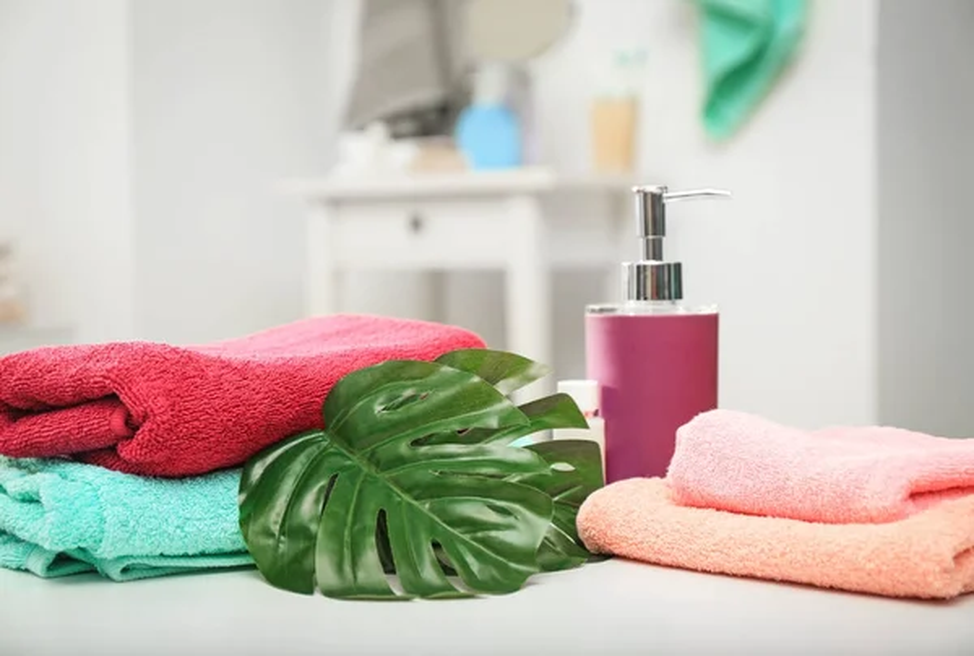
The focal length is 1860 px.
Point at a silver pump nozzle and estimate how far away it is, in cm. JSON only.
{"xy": [651, 246], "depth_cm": 110.1}
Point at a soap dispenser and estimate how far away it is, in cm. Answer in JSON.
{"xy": [653, 349], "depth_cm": 108.2}
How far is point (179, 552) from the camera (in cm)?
99.6
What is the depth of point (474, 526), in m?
0.98
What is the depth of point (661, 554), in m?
1.00
